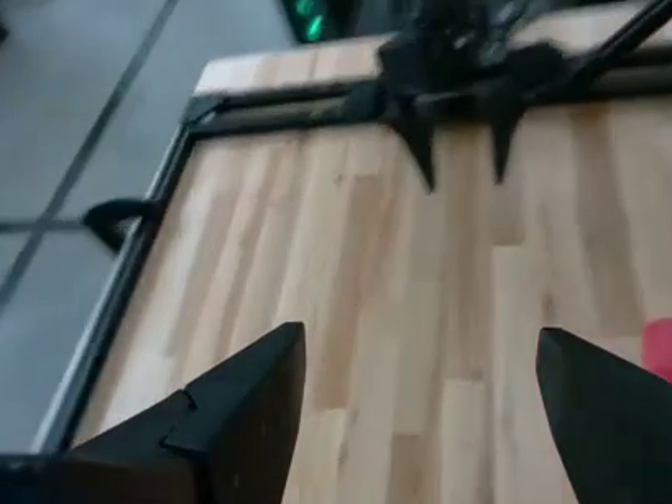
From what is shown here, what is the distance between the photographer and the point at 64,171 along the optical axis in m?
2.465

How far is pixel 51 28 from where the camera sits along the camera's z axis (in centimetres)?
337.3

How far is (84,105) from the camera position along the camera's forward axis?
2758 millimetres

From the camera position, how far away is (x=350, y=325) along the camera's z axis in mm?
538

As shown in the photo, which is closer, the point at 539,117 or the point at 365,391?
the point at 365,391

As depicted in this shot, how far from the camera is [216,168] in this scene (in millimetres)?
746

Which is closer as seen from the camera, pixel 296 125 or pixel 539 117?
pixel 539 117

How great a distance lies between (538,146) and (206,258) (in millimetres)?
412

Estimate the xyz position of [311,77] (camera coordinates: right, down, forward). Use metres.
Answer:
(-0.034, -0.251, 0.778)

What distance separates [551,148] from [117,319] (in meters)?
0.532

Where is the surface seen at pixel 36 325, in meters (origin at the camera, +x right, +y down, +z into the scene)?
(-1.039, 0.259, 1.937)

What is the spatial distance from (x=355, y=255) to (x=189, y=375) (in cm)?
21.4

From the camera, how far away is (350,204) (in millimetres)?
635

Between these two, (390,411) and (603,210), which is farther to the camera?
(603,210)

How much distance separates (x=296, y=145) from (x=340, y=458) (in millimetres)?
421

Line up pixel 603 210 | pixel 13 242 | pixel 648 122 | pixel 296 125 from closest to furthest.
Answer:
pixel 603 210, pixel 648 122, pixel 296 125, pixel 13 242

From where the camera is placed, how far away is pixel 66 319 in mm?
1909

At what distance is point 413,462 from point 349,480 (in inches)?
2.25

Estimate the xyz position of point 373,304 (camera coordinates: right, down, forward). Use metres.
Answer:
(0.040, 0.054, 0.544)

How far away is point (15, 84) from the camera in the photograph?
3.082 m

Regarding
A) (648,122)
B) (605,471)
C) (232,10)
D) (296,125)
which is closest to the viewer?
(605,471)

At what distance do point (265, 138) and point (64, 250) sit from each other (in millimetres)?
1685

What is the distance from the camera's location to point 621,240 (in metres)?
0.501
